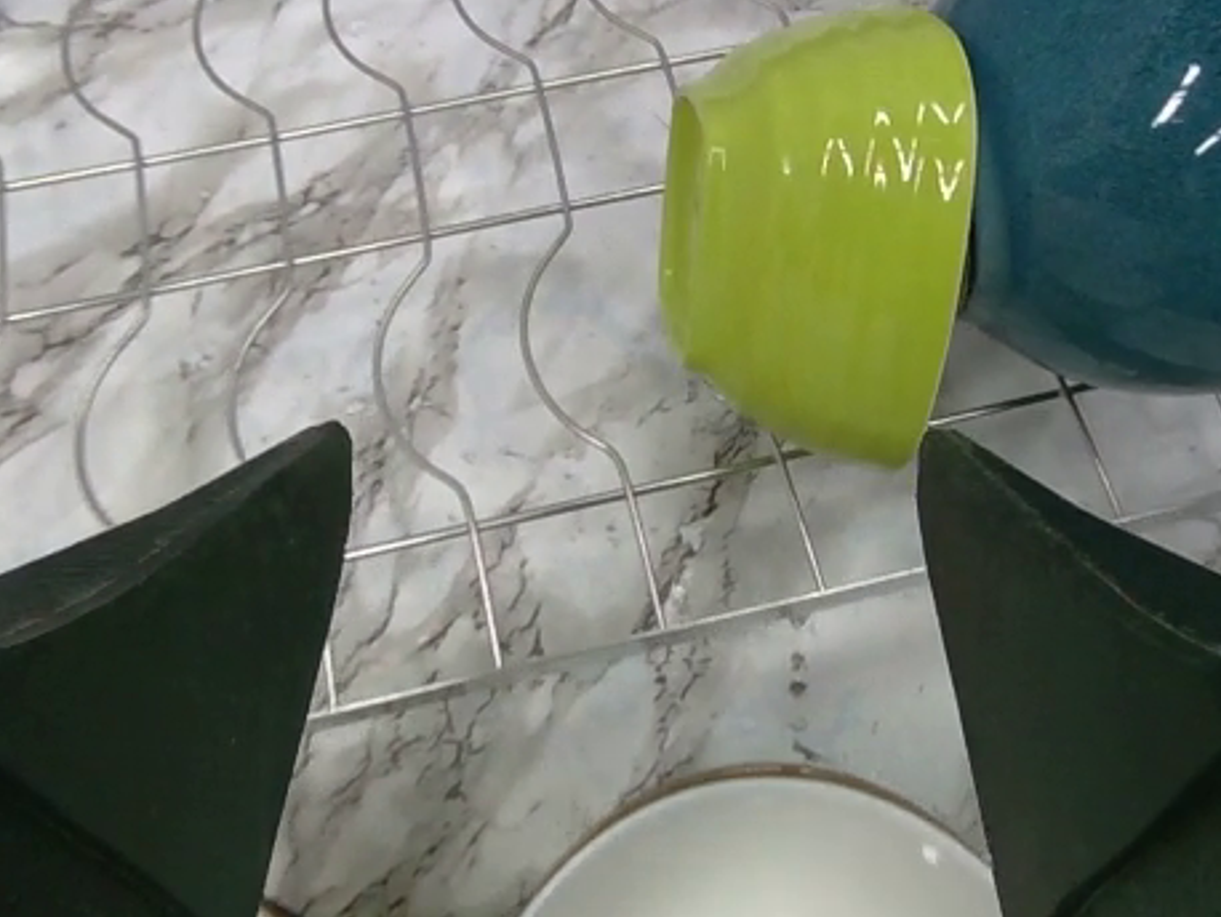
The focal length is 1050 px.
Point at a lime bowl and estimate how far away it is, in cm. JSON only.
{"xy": [817, 214], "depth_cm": 19.9}
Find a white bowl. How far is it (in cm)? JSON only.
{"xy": [763, 857], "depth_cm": 21.5}
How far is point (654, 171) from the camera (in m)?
0.349
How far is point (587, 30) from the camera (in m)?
0.371
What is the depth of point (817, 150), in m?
0.197
